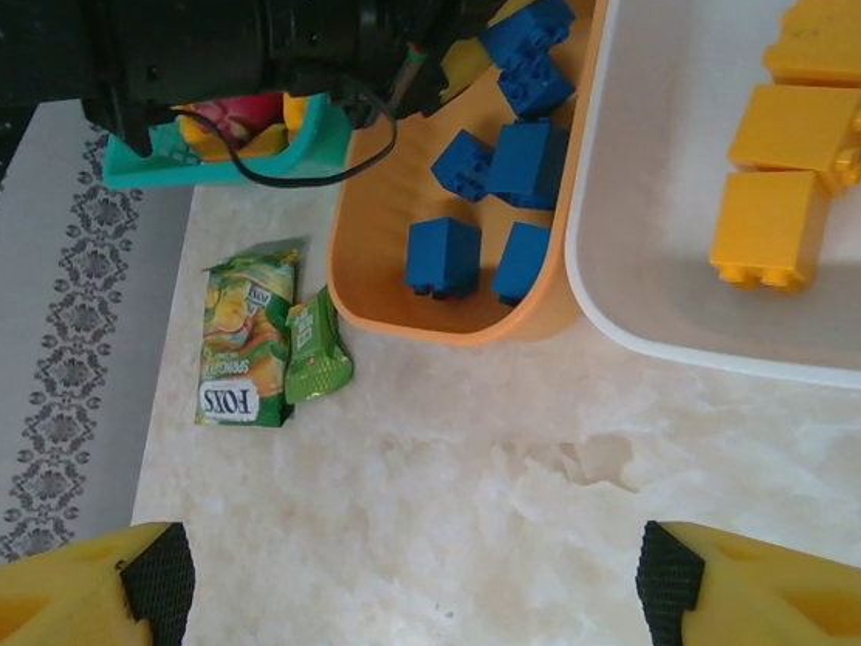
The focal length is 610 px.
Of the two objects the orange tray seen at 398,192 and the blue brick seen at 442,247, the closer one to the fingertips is the blue brick.
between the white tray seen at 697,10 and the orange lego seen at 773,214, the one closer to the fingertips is the orange lego.
